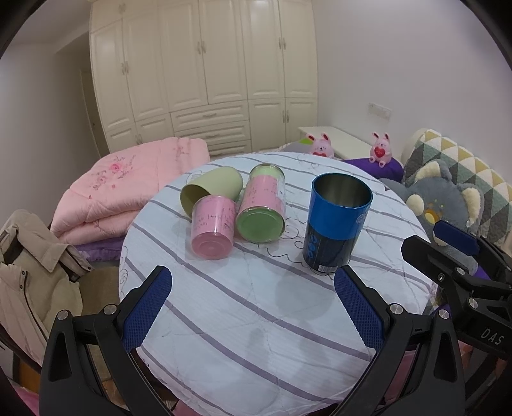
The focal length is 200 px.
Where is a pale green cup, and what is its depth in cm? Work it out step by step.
Location: (224, 181)
Edges: (180, 201), (242, 179)
Span in the image = √((242 − 180)² + (201 − 179)²) = 66 px
Physical span ≈ 11.6 cm
Distance from the camera = focal length × physical span / span in the image = 200 × 11.6 / 66 = 35.2 cm
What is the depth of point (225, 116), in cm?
183.9
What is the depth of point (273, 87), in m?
1.737
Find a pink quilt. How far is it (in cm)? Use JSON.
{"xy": [100, 205], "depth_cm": 71.4}
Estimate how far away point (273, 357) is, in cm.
15.2
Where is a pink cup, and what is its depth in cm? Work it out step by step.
Location: (214, 212)
Edges: (211, 259), (215, 195)
Span in the image = √((215 − 211)² + (259 − 195)²) = 64 px
Physical span ≈ 8.9 cm
Distance from the camera = focal length × physical span / span in the image = 200 × 8.9 / 64 = 27.8 cm
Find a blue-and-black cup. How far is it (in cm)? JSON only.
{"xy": [335, 195], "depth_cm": 22.0}
